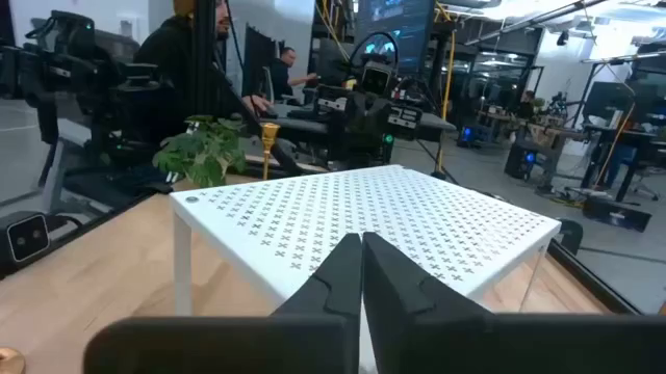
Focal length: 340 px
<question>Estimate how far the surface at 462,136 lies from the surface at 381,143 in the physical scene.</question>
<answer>about 17.7 ft</answer>
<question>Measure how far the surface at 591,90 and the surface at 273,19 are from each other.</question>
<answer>about 14.1 ft</answer>
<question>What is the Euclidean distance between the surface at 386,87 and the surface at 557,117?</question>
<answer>about 16.6 ft</answer>
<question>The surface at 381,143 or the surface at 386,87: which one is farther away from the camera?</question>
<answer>the surface at 381,143</answer>
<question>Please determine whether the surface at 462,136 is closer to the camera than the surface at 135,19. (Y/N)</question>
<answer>N</answer>
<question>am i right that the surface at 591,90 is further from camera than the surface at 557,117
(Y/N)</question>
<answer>N</answer>
